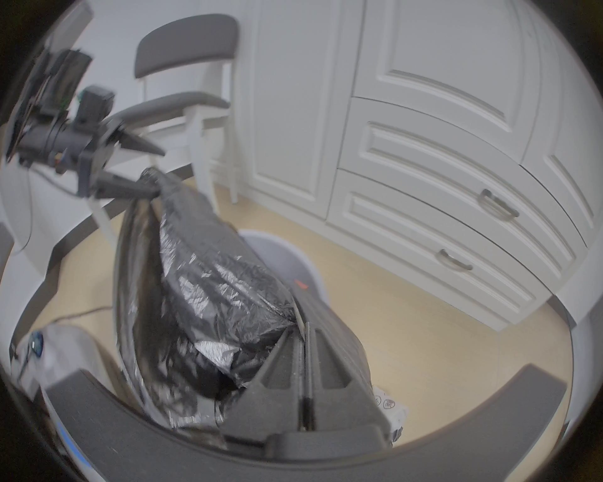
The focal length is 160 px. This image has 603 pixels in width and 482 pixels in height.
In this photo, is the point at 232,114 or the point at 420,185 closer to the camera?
the point at 420,185

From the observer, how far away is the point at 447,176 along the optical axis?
26.0 centimetres

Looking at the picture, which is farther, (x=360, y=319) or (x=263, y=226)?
(x=263, y=226)

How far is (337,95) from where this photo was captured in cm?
30.0

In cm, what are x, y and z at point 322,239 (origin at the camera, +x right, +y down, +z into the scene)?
(7.8, -0.6, 59.0)

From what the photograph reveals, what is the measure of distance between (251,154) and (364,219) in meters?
0.481

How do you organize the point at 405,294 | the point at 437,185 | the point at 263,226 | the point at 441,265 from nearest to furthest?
the point at 437,185 < the point at 441,265 < the point at 405,294 < the point at 263,226

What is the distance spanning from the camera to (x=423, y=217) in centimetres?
34.2

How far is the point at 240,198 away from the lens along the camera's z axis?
0.754 meters

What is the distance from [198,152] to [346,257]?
498 mm

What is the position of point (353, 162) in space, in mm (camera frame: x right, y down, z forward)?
(132, -199, 379)

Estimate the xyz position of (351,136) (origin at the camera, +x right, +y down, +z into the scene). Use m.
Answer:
(0.121, -0.252, 0.342)

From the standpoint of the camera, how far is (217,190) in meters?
0.807

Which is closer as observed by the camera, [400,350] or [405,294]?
[400,350]

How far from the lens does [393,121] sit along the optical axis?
0.882 ft

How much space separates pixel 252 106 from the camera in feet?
1.445

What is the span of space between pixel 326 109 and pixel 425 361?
0.688m

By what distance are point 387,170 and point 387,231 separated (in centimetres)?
17.0

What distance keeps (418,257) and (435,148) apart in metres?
0.286

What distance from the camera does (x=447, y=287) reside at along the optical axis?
386 mm

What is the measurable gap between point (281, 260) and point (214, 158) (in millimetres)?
810

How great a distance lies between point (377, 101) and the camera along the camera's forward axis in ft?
0.860

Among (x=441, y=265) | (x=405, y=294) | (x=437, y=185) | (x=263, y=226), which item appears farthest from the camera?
(x=263, y=226)
